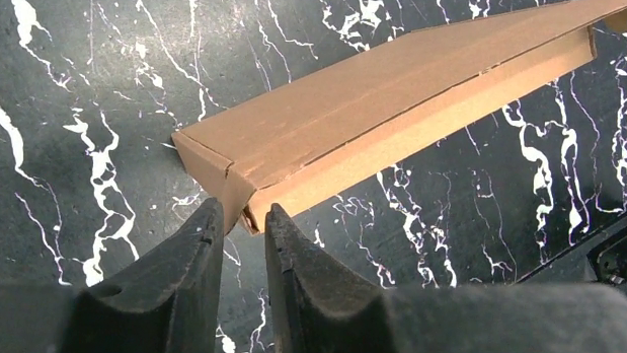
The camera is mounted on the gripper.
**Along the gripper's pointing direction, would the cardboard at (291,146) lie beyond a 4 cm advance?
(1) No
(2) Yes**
(1)

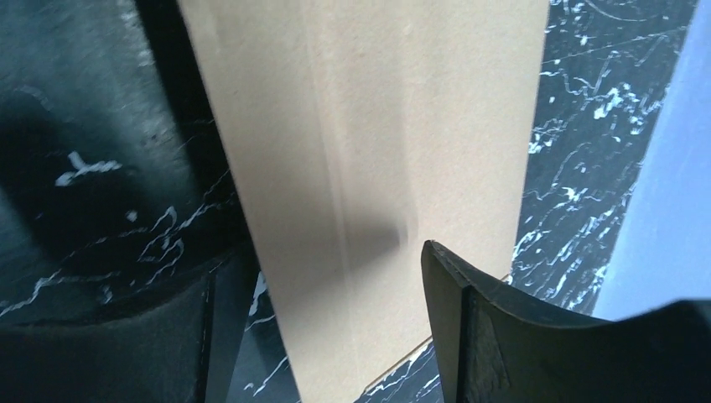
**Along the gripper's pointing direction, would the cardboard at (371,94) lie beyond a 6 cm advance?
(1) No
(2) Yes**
(1)

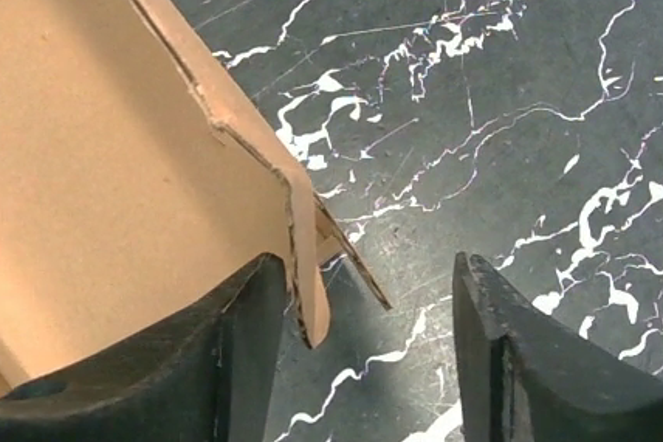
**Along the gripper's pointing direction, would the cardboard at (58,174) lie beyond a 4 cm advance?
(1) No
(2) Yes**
(2)

